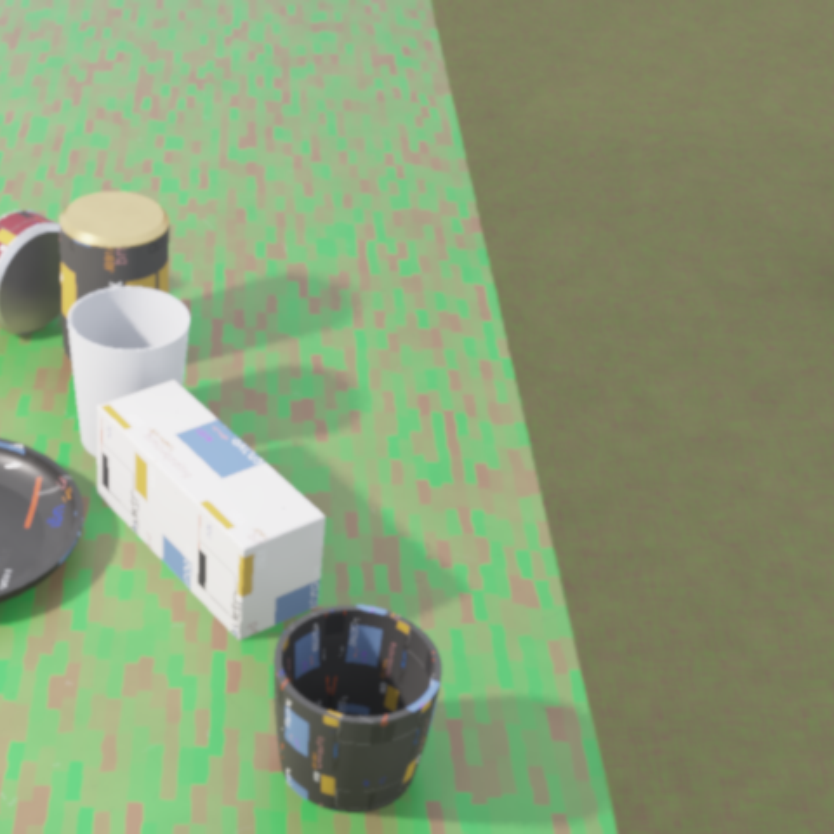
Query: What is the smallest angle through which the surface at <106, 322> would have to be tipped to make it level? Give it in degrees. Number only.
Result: 86
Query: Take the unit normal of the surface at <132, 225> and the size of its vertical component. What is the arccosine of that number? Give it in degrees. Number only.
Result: 0
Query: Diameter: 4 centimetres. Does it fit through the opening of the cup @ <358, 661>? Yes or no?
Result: Yes.
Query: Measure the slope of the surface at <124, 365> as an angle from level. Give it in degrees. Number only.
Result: 86
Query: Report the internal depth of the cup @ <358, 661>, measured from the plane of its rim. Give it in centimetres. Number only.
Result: 7
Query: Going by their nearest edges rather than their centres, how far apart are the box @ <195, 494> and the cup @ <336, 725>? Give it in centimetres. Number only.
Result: 6
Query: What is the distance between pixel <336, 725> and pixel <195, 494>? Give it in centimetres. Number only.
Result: 19
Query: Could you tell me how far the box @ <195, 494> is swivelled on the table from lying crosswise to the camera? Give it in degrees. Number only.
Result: 51
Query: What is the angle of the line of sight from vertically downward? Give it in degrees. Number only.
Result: 55
